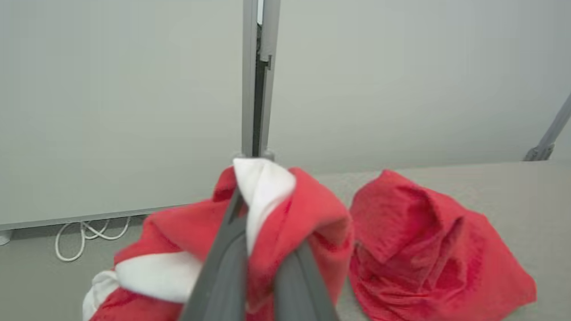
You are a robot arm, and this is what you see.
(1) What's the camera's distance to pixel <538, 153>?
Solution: 1096 mm
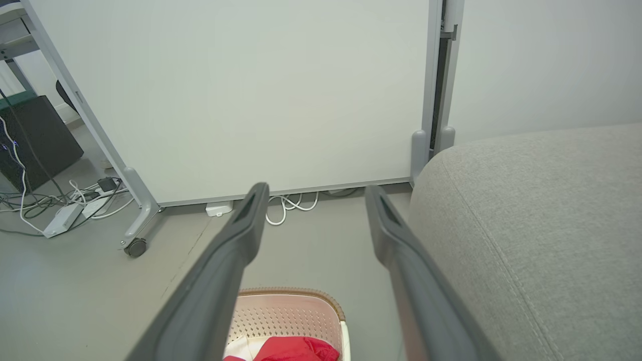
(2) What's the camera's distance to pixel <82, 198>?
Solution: 1140 mm
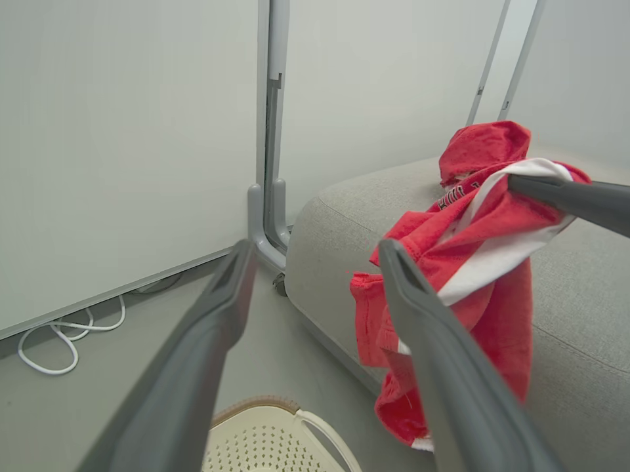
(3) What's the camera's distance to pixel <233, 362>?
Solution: 661 mm
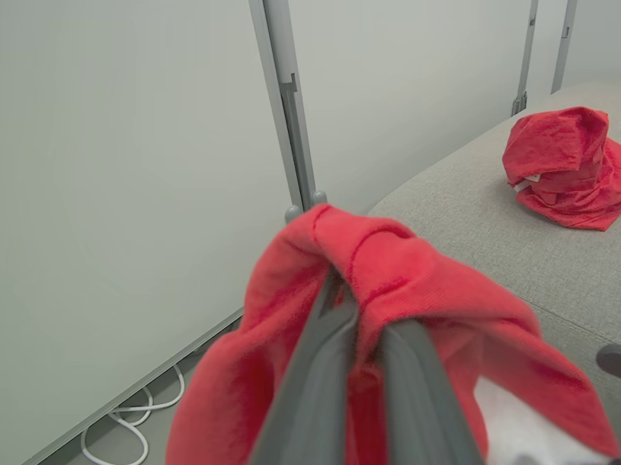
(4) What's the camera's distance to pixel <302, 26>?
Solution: 699 mm
